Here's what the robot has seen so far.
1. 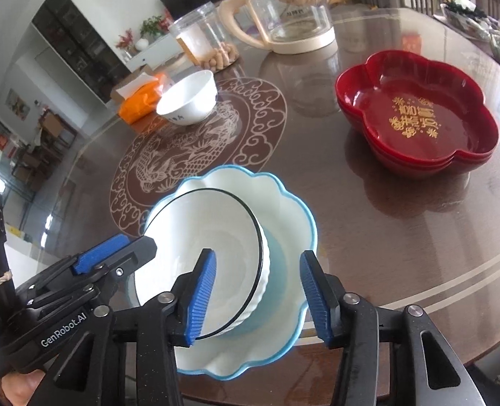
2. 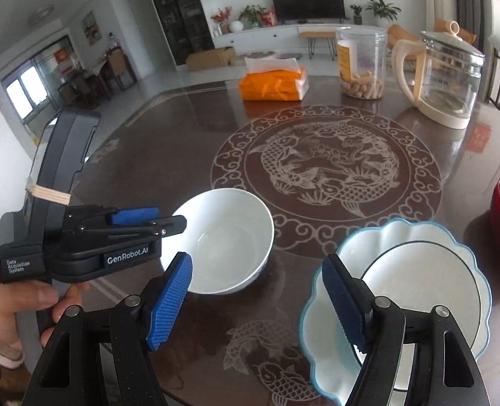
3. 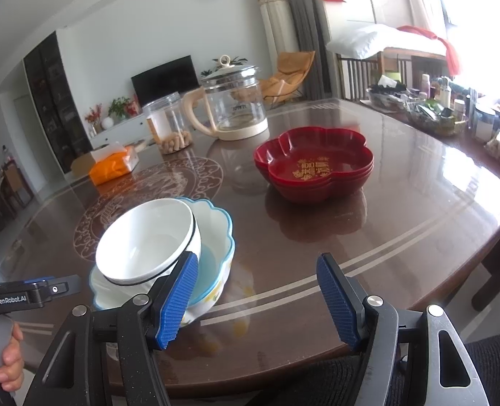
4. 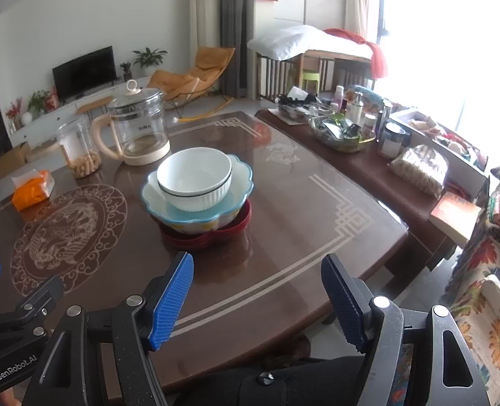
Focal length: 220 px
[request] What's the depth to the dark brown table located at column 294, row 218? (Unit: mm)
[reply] 401 mm.
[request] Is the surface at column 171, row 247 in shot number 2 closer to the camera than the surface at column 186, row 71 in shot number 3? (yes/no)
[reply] Yes.
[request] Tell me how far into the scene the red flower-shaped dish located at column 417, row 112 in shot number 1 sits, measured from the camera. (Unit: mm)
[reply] 177 mm.
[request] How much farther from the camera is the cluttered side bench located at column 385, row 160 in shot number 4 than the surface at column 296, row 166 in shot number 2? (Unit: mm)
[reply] 367 mm.
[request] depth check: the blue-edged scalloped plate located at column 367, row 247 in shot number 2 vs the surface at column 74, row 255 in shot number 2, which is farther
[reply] The blue-edged scalloped plate located at column 367, row 247 in shot number 2.
